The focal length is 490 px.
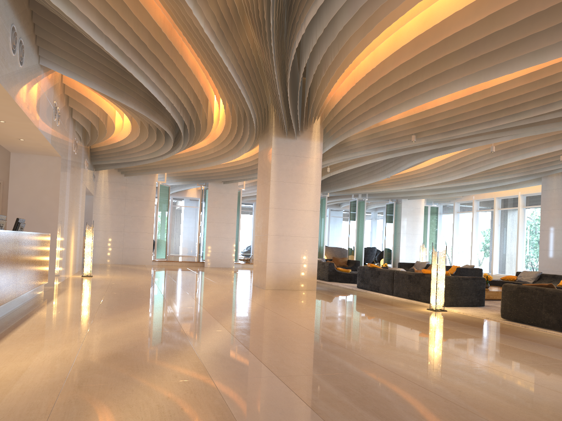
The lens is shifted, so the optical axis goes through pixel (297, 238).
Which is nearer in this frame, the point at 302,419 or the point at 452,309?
the point at 302,419

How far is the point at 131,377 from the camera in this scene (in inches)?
140

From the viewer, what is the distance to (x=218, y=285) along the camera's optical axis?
37.9 feet

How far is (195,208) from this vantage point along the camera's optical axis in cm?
2765

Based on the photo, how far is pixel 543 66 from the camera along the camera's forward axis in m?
7.44

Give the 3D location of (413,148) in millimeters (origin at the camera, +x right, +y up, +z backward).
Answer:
(2893, 2247, -12172)

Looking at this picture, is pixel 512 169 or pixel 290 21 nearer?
pixel 290 21

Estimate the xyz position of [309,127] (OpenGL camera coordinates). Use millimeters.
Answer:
(282, 2626, -11489)

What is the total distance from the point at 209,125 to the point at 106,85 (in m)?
4.80

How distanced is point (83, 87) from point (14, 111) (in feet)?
13.1

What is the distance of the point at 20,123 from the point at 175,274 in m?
8.19

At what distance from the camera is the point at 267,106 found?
11.7 m

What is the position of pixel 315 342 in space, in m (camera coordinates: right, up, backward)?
(0.19, -1.11, -5.20)

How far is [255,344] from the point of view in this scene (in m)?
4.94

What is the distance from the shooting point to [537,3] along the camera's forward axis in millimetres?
5434

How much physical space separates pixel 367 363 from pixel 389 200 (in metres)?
19.8

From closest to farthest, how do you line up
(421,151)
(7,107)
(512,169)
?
1. (7,107)
2. (421,151)
3. (512,169)

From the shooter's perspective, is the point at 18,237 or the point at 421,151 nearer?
the point at 18,237

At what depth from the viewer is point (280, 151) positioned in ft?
36.9

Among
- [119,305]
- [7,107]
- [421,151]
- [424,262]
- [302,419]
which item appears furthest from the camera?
[424,262]

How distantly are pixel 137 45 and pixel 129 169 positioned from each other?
502 inches

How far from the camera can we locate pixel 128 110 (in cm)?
1084

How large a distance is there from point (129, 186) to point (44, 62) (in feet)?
41.8
